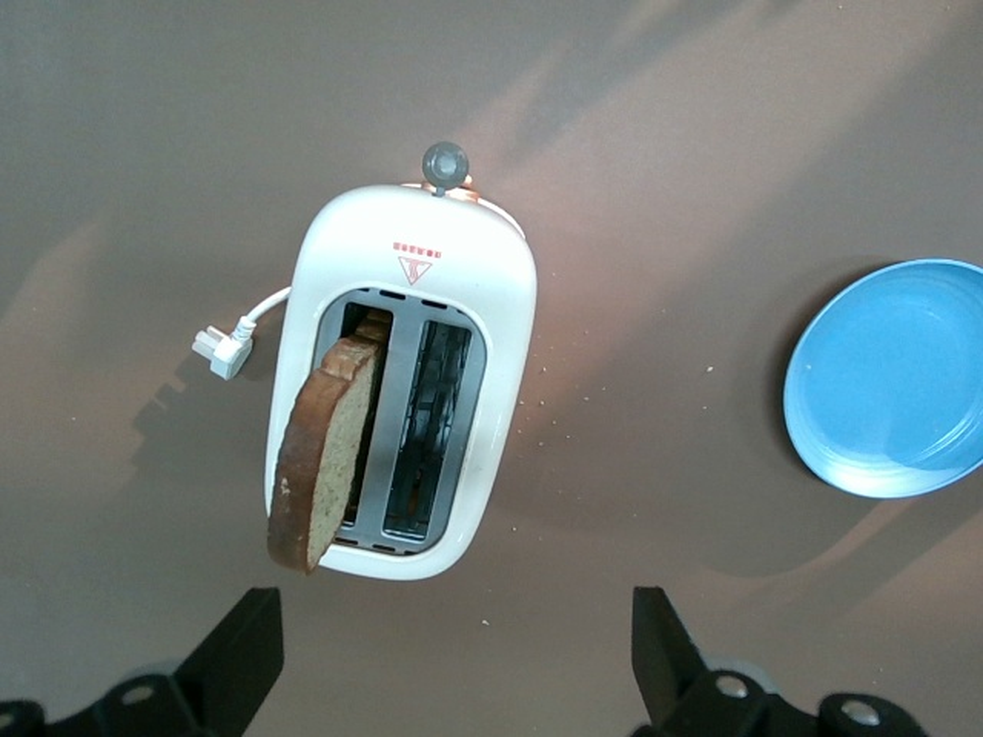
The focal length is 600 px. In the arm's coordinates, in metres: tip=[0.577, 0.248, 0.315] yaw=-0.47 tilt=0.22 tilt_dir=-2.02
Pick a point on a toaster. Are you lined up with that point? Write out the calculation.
Toaster: pixel (407, 307)
Spot straight below the gripper: (475, 402)
Gap right in the picture ~ -0.034 m
Gap up in the picture ~ 0.050 m
Picture right, in the arm's axes = (cos(yaw), sin(yaw)) = (cos(-0.47), sin(-0.47)) = (0.892, -0.453)
Picture up, in the arm's axes = (-sin(yaw), cos(yaw)) = (0.453, 0.892)
Move = gap right * picture right + gap up * picture up = -0.034 * (0.892, -0.453) + 0.050 * (0.453, 0.892) = (-0.008, 0.060) m
Target = tip + move = (0.577, 0.248) + (-0.008, 0.060) = (0.569, 0.308) m
Distance to move = sqrt((-0.008)**2 + 0.060**2) = 0.061 m
Lined up (within 0.02 m)? 0.061 >= 0.02, so no
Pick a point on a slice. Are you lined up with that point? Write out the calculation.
Slice: pixel (323, 446)
Spot straight below the gripper: (475, 402)
Gap right in the picture ~ -0.063 m
Gap up in the picture ~ 0.005 m (measured in the arm's xy plane; from this camera angle, the point appears below the landing spot)
Picture right, in the arm's axes = (cos(yaw), sin(yaw)) = (cos(-0.47), sin(-0.47)) = (0.892, -0.453)
Picture up, in the arm's axes = (-sin(yaw), cos(yaw)) = (0.453, 0.892)
Move = gap right * picture right + gap up * picture up = -0.063 * (0.892, -0.453) + 0.005 * (0.453, 0.892) = (-0.054, 0.033) m
Target = tip + move = (0.577, 0.248) + (-0.054, 0.033) = (0.523, 0.281) m
Distance to move = sqrt((-0.054)**2 + 0.033**2) = 0.063 m
Lined up (within 0.02 m)? 0.063 >= 0.02, so no
